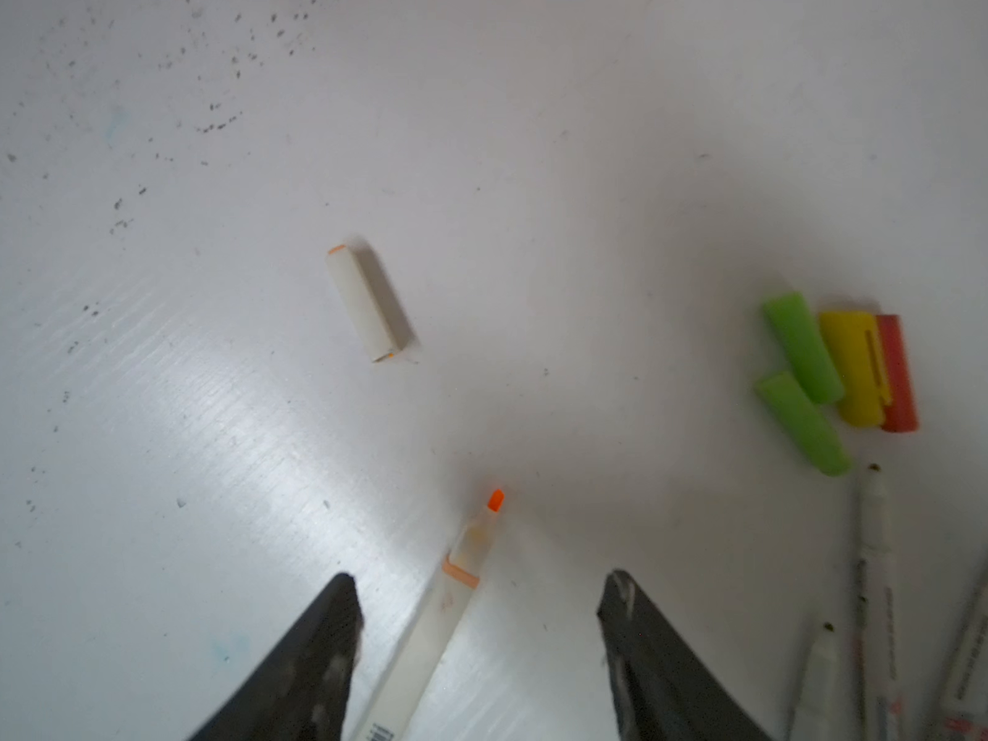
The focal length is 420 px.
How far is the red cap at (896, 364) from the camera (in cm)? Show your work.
Physical size ≈ 4.1 cm
Edge pixels: (894, 315), (900, 432)
Size in the image = √((900 - 894)² + (432 - 315)²) = 117 px
Distance = focal length · physical size / size in the image = 420 · 4.1 / 117 = 14.7 cm
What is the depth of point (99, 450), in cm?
14.2
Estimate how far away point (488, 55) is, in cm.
15.4
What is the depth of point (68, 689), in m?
0.139
